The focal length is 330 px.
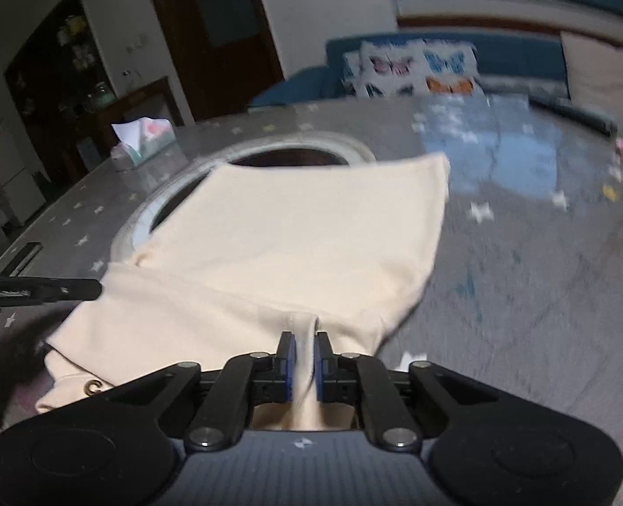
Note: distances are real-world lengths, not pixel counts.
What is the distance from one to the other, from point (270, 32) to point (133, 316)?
2211 mm

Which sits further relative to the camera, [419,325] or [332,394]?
[419,325]

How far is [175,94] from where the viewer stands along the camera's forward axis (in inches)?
93.27

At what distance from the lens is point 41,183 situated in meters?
3.296

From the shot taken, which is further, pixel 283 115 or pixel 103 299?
pixel 283 115

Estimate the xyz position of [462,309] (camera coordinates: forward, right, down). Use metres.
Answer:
(0.179, 0.090, 0.033)

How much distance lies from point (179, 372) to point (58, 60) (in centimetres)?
431.0

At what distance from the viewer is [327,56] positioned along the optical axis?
1.719 meters

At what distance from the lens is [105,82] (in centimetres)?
238.3

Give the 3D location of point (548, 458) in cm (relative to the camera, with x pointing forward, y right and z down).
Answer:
(3.7, 4.2, 3.6)

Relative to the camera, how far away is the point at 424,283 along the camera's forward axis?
7.75 inches

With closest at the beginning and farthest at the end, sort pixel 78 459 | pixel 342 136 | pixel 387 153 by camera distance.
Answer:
pixel 78 459
pixel 387 153
pixel 342 136

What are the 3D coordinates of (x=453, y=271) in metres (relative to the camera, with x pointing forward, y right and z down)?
(0.203, 0.094, 0.012)

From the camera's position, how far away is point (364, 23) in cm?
162.5

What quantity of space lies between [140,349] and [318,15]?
84.41 inches

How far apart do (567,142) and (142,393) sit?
1.568 feet

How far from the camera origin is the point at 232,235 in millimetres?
291

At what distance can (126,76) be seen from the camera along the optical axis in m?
2.321

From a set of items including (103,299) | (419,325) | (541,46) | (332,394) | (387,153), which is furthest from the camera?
(541,46)

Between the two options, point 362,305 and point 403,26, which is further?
point 403,26

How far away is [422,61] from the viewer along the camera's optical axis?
4.307 feet

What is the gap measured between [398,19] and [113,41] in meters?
2.421

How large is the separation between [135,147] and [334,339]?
59.2 cm
